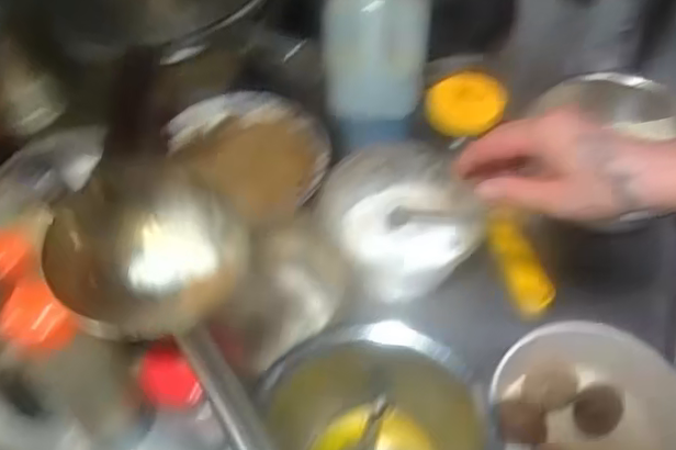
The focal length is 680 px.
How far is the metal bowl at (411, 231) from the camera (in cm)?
71.0
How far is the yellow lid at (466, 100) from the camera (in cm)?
70.4
